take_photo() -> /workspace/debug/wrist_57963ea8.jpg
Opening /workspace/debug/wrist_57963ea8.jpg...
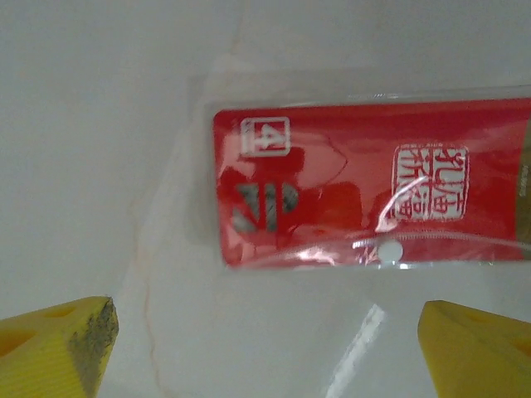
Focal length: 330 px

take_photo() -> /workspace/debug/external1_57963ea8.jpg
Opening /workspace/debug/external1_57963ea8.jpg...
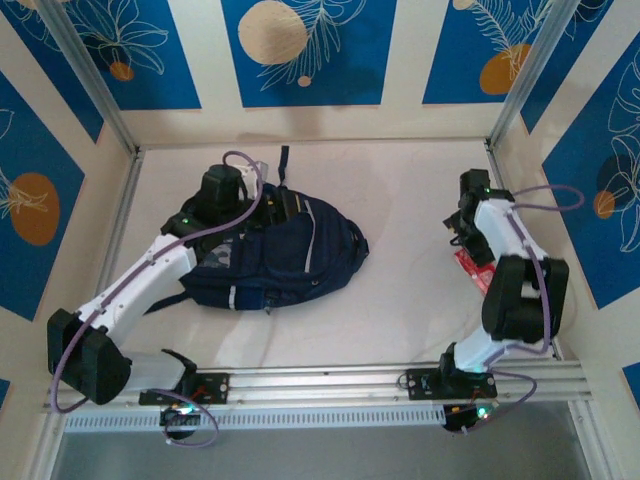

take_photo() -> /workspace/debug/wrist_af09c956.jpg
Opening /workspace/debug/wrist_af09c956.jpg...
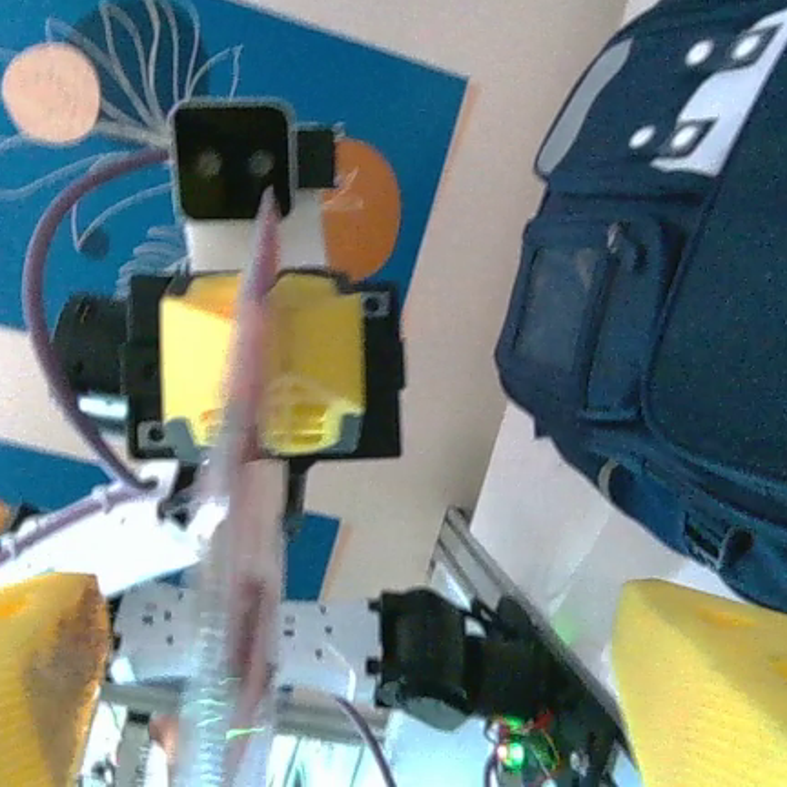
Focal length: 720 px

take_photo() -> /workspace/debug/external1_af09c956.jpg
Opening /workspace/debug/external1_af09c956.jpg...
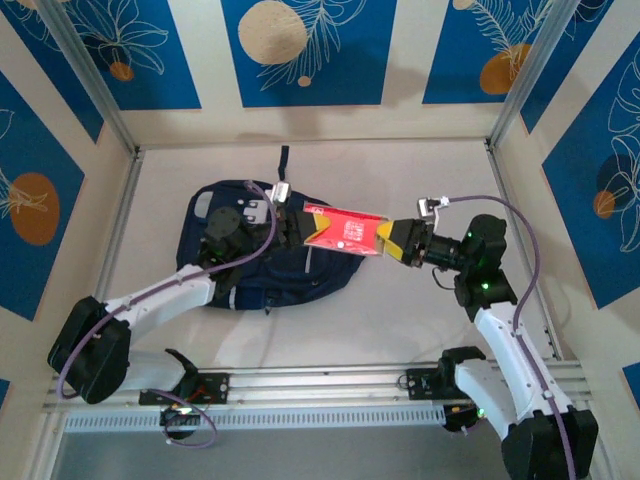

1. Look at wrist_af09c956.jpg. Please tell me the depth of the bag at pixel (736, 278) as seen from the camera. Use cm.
32.0 centimetres
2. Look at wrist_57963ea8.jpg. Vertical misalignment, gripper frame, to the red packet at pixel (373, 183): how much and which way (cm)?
up 0.9 centimetres
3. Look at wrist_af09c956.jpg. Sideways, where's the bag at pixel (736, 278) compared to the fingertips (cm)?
right 17.1 centimetres
